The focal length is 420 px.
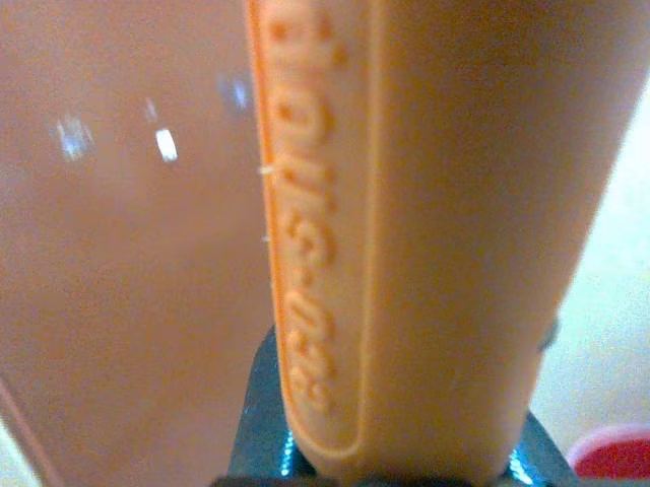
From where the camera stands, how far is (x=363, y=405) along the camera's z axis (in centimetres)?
6.5

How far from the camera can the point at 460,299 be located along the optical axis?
0.05 meters

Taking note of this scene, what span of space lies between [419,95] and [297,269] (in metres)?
0.03

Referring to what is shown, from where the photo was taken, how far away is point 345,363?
0.209ft

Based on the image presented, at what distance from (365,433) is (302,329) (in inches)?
0.77

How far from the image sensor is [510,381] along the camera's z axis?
2.37 inches

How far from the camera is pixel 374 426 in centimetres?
6.5

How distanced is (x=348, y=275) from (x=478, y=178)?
0.070ft

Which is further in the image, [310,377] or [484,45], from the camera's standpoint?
[310,377]

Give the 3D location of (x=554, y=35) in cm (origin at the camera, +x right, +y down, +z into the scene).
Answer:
(2.1, -2.0, 3.9)

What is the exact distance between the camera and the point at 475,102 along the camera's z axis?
42 mm

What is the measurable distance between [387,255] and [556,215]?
0.02 metres

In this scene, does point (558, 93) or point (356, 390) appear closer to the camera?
point (558, 93)

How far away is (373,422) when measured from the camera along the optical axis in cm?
6.5

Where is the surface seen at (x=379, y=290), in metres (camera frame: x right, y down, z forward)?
(0.006, 0.006, 0.055)

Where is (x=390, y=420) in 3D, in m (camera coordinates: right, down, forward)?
(0.009, 0.027, 0.064)

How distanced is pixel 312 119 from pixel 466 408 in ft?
0.15

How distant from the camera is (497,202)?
47 mm

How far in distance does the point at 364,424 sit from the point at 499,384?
0.86 inches

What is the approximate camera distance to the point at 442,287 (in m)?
0.05
